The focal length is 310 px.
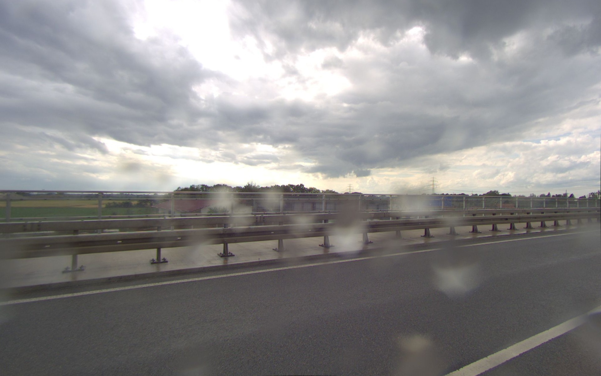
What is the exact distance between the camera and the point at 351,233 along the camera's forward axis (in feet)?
32.0

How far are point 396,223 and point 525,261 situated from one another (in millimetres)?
3171

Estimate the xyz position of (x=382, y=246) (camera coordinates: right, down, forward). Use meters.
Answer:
(2.07, 1.39, 8.01)

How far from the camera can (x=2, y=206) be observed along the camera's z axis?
7.23 meters

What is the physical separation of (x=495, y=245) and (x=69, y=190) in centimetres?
1137

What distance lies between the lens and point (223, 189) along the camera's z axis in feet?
32.3

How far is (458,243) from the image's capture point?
874cm

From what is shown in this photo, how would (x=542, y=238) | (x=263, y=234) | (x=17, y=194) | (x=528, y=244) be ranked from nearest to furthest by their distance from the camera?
(x=263, y=234)
(x=17, y=194)
(x=528, y=244)
(x=542, y=238)

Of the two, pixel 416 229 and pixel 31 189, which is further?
pixel 416 229

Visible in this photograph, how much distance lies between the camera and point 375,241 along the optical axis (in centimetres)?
855

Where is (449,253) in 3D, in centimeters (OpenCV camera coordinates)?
(356, 146, 745)

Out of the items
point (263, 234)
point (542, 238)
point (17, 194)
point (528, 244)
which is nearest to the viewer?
point (263, 234)

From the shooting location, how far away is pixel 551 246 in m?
8.57

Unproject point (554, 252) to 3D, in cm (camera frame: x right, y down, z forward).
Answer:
(614, 147, 753)

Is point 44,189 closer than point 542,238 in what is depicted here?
Yes

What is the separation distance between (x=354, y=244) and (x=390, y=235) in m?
1.90

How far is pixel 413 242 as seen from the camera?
8.58 meters

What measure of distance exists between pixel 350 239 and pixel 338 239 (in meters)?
0.34

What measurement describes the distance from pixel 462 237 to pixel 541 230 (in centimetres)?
465

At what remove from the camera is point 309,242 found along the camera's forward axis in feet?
26.5

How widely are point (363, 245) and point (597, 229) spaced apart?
1128 centimetres

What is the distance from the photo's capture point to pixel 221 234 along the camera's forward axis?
641 cm

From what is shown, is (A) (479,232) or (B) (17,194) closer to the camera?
(B) (17,194)
